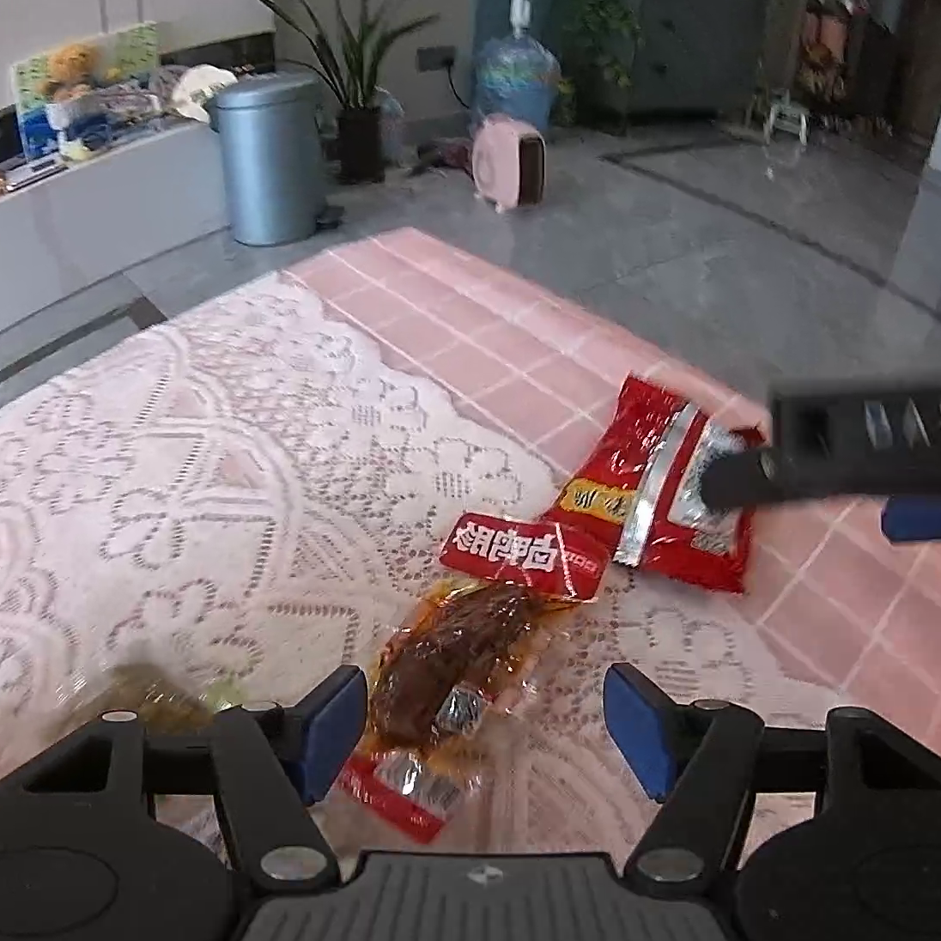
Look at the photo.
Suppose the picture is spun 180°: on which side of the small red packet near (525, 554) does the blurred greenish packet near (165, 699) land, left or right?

right

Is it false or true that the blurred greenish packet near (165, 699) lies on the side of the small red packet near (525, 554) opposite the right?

true

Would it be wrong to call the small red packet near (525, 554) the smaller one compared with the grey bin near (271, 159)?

no

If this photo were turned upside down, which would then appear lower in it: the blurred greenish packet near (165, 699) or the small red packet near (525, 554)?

the small red packet

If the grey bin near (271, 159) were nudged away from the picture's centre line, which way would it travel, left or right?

left

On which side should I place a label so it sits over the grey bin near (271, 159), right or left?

left

